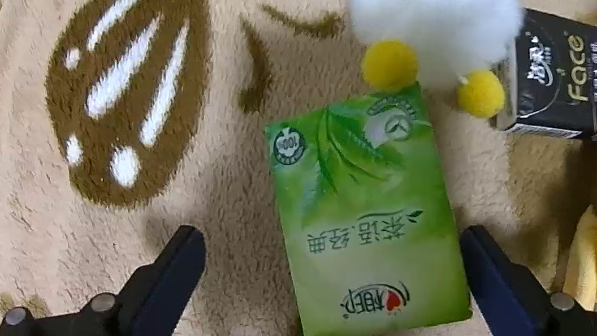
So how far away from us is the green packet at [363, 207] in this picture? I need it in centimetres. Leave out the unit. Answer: 9.5
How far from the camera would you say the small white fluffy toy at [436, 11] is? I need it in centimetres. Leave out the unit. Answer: 9.2
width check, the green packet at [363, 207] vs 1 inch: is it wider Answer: Yes
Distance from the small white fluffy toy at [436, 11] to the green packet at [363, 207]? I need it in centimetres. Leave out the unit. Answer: 5.9
